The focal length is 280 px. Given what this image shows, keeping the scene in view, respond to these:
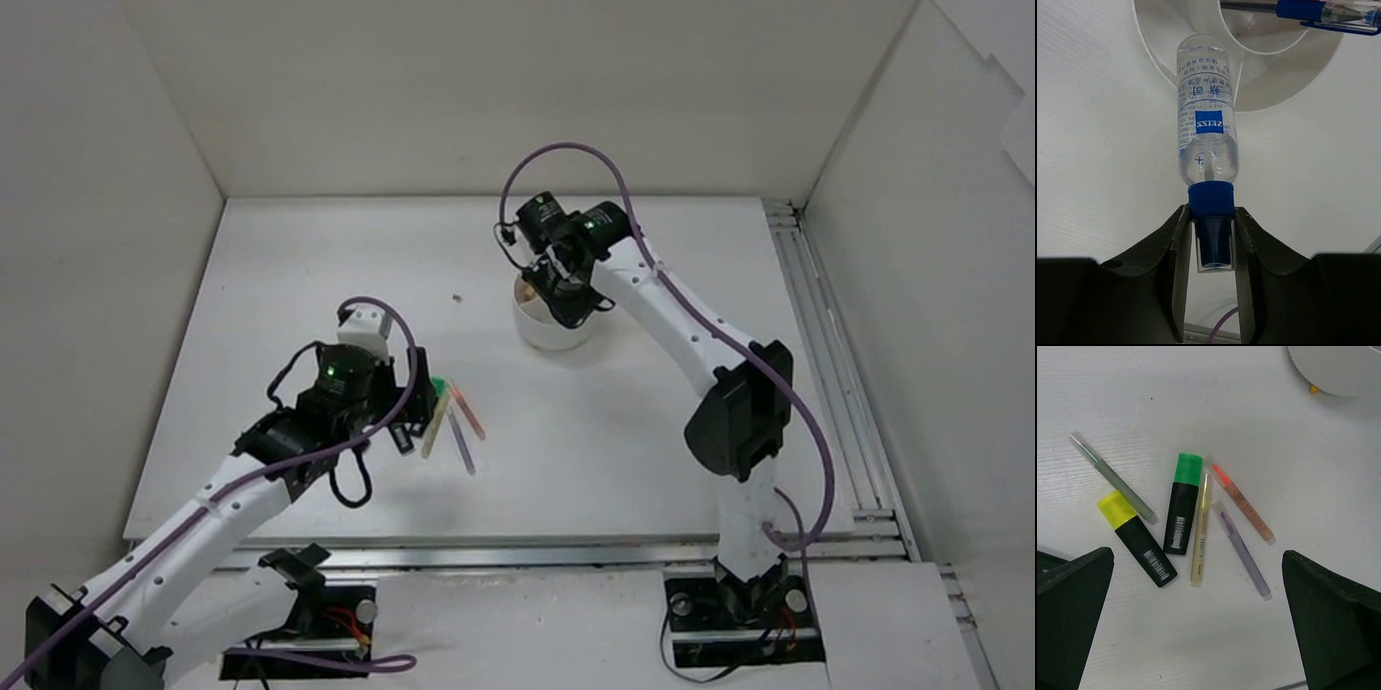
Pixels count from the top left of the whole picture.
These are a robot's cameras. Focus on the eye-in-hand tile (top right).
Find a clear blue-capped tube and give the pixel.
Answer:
(1205, 129)

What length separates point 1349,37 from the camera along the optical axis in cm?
29.9

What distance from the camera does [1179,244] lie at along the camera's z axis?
0.095m

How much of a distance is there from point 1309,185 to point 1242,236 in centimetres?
31.4

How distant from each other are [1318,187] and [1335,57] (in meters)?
0.171

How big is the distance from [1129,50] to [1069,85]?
0.206 ft

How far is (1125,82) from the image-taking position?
264 millimetres

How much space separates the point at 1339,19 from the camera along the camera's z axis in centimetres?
14.0

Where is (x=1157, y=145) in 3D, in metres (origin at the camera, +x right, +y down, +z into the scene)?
(-0.055, -0.029, 0.302)

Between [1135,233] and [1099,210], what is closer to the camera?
[1099,210]

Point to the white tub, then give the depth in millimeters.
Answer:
(1157, 58), 260 millimeters

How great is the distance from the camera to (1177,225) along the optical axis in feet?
0.358

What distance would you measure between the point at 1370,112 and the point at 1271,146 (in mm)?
137

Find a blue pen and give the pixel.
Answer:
(1321, 10)

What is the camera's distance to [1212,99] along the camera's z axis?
13.9cm

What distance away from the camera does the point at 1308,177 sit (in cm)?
37.9

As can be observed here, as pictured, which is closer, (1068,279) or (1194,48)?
(1068,279)

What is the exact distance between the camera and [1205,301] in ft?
1.466

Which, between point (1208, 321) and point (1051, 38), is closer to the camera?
point (1051, 38)

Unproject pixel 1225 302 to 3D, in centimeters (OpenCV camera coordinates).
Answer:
(2.6, 21.3, 46.1)
